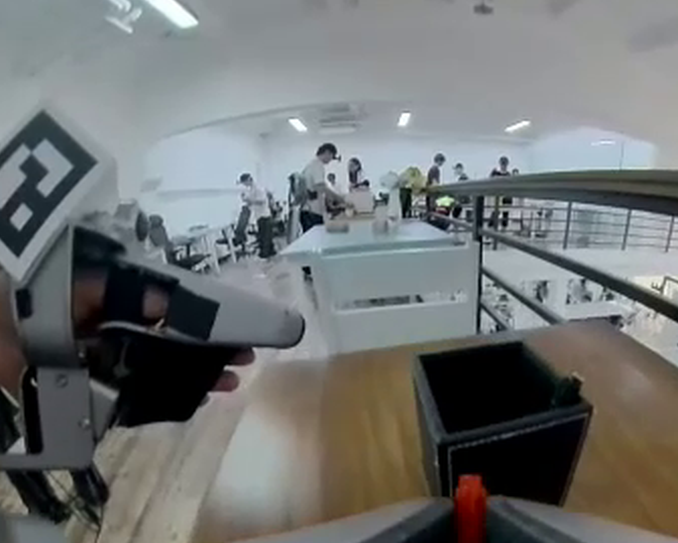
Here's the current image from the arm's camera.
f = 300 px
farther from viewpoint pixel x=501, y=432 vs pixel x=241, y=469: pixel x=241, y=469
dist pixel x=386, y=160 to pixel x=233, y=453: 16.5 ft
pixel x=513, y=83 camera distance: 10.3 ft
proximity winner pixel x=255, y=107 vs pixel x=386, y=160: pixel x=255, y=107
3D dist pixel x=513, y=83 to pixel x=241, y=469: 14.2 ft
